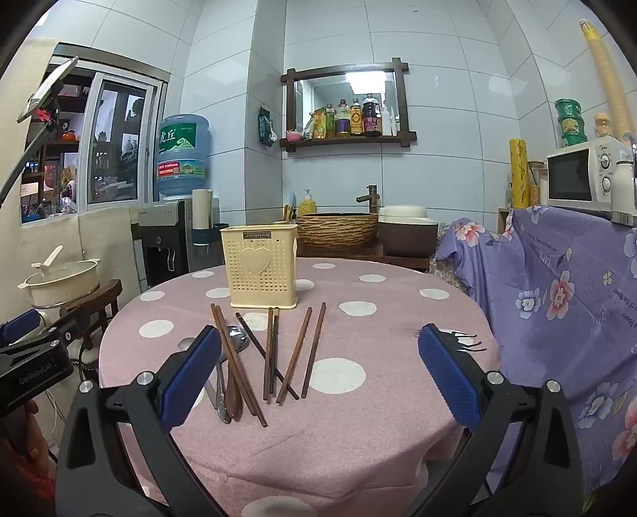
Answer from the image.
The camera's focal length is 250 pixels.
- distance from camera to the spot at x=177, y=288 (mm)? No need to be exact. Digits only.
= 563
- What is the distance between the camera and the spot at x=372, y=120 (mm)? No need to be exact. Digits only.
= 1086
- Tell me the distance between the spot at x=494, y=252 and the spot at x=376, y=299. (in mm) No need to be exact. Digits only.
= 572
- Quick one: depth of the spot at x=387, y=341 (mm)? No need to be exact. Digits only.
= 331
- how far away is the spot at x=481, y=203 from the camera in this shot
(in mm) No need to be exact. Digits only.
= 1113
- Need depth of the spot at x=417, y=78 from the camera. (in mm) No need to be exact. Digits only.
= 1045
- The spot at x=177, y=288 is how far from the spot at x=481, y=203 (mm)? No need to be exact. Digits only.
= 1430
